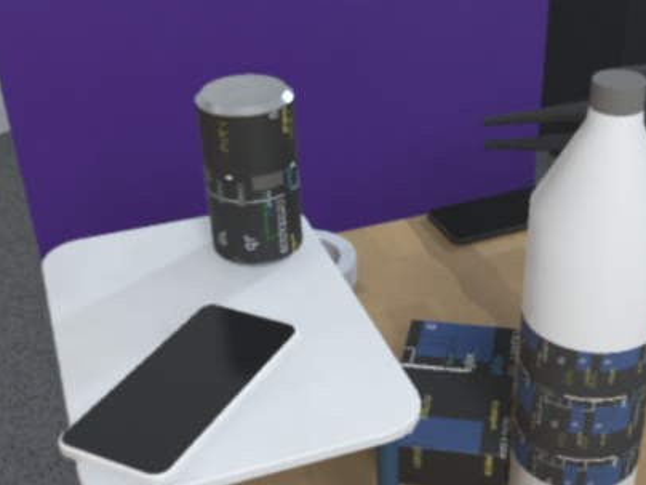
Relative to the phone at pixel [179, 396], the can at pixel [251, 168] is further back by 9.3 centimetres.
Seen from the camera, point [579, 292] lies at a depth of 57.6 centimetres.
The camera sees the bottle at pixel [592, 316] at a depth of 58.1 centimetres.
